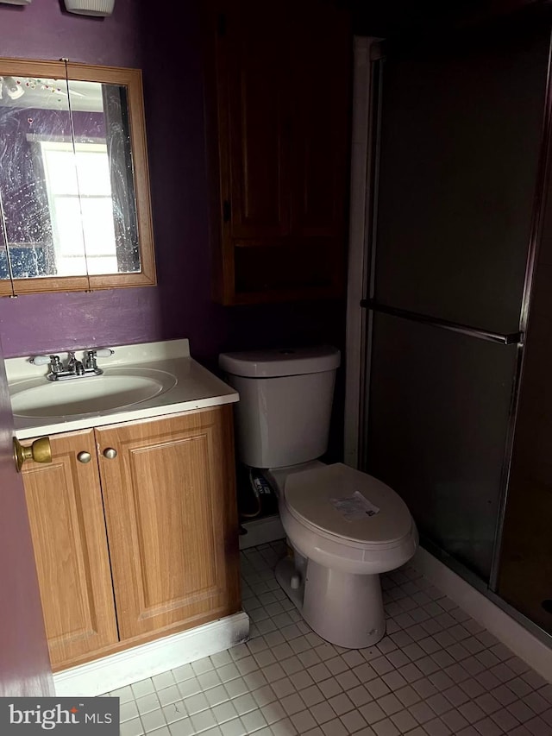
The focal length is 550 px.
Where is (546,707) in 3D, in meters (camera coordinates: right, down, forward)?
(0.74, 0.92, 1.51)

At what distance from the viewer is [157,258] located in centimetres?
181

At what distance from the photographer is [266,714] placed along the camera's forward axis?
1.50 m

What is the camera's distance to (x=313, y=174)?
184cm

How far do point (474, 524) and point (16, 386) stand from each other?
1.50m

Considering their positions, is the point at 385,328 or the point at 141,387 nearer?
the point at 141,387

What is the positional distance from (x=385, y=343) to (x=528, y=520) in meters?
0.80

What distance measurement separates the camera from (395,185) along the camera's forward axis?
196 cm

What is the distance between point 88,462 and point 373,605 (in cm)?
100

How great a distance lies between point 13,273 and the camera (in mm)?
1625

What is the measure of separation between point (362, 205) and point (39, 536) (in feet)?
5.05

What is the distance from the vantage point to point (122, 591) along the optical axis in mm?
1531

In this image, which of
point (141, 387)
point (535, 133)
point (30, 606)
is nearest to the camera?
point (30, 606)

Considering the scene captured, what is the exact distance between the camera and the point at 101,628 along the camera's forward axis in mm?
1532

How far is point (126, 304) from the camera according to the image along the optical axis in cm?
180

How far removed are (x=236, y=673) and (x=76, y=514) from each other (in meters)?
0.70

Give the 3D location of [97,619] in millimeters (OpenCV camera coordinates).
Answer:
(-490, 690, 1519)

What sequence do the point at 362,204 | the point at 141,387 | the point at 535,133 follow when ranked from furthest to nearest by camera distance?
the point at 362,204, the point at 141,387, the point at 535,133

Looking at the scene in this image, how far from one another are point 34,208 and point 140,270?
0.35 m

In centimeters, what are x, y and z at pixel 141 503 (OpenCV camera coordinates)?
(-36, 37, 150)

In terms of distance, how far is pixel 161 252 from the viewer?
1.81 m

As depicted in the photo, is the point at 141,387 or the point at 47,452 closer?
the point at 47,452
